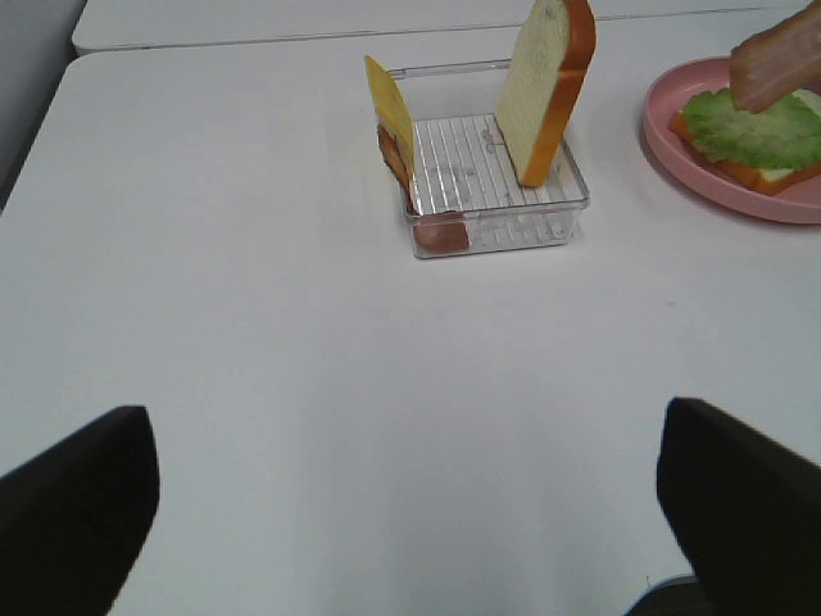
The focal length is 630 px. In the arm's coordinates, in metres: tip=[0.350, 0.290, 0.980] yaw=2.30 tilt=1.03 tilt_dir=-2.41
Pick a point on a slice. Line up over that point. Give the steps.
Slice: at (554, 48)
Where the gripper would land: below the picture
Gap right in the picture ≈ 0.109 m
Gap up in the picture ≈ 0.371 m
Picture right, in the arm's axes = (cos(yaw), sin(yaw)) = (cos(2.30), sin(2.30)) = (-0.666, 0.746)
Picture up, in the arm's axes = (-sin(yaw), cos(yaw)) = (-0.746, -0.666)
Move = gap right × picture right + gap up × picture up = 0.109 × (-0.666, 0.746) + 0.371 × (-0.746, -0.666) = (-0.349, -0.166) m
Goal = tip + move = (0.350, 0.290) + (-0.349, -0.166) = (0.001, 0.124) m
Length of the move = √((-0.349)² + (-0.166)²) = 0.386 m
Lined up before moving (within 0.02 m)? 0.386 ≥ 0.02, so no
